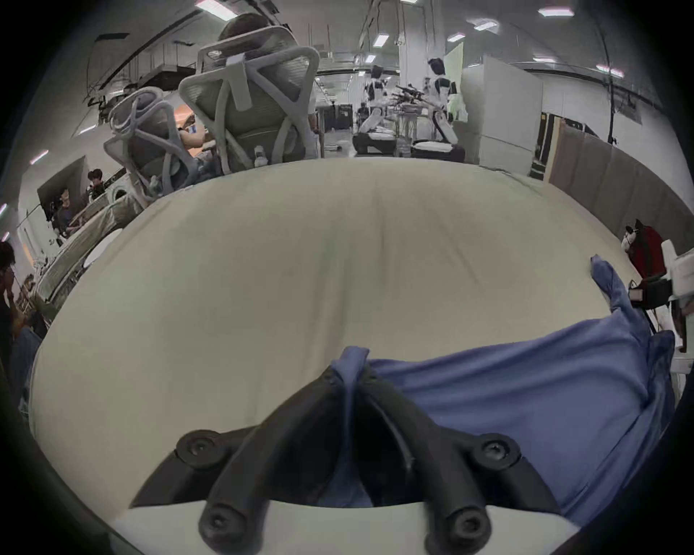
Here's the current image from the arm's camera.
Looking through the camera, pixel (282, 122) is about 0.636 meters away.
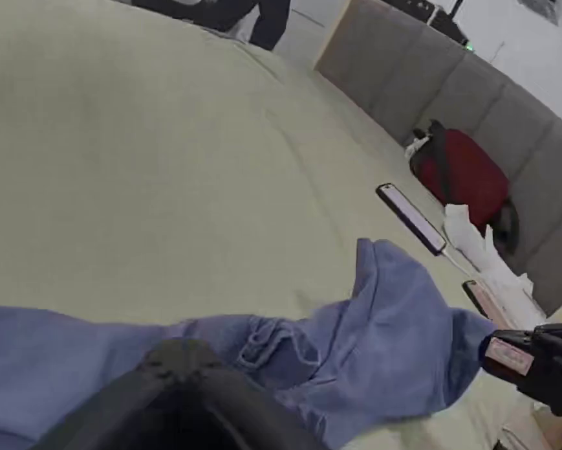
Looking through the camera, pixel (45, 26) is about 0.442 meters away.
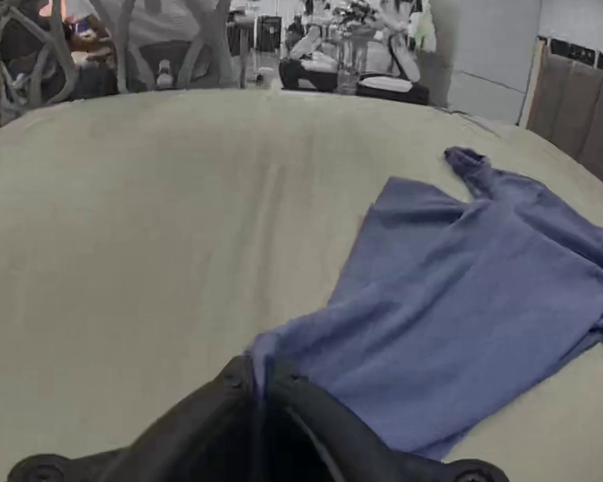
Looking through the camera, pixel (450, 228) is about 0.302 meters away.
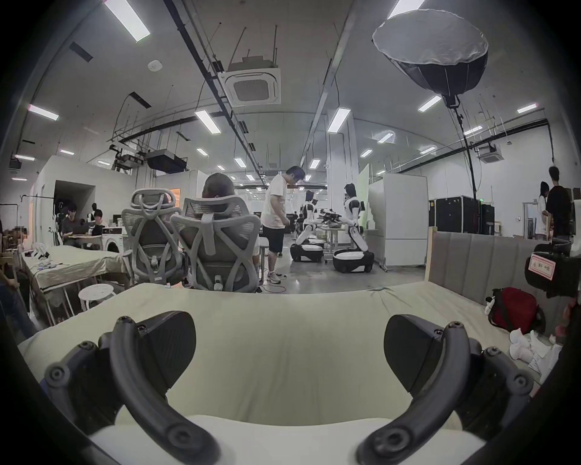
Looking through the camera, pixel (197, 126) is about 5.123 meters away.
